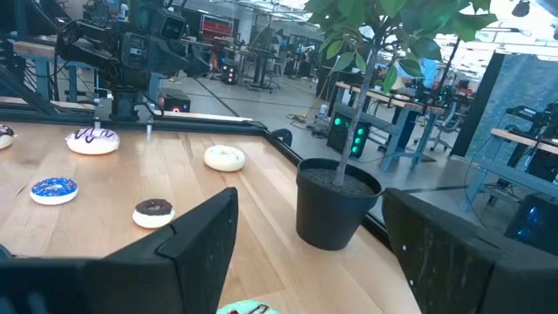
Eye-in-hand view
Suppose the wrist-camera picture is spun 180 degrees. Of the white donut @ 223,157 or the mini donut @ 153,213, which ends up closer to the image's bottom?
Answer:
the white donut
After applying np.flipud to the image, which would appear higher, the mini donut @ 153,213 or the white donut @ 223,157?
Answer:
the mini donut
Would the white donut @ 223,157 need a longer hook than the mini donut @ 153,213 to pull it in to the camera?
Answer:
yes
